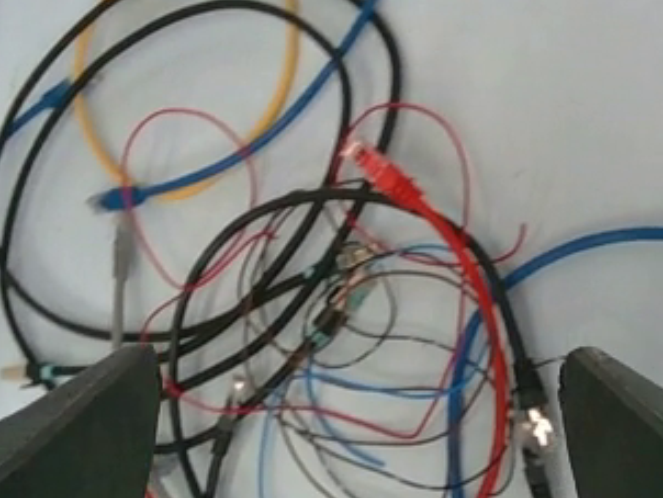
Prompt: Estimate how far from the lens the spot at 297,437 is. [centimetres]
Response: 45.5 cm.

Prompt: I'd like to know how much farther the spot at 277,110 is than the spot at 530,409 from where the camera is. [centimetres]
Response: 10.9 cm.

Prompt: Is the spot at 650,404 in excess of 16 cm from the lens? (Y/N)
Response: N.

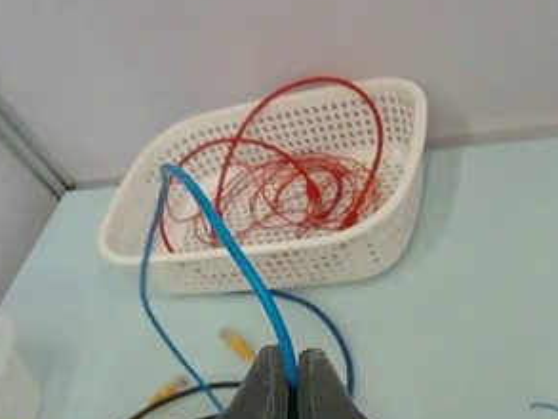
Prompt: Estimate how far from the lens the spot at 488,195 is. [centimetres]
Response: 73.7 cm.

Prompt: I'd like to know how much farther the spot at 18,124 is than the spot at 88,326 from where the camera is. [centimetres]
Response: 18.5 cm.

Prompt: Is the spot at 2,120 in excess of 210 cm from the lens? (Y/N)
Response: N.

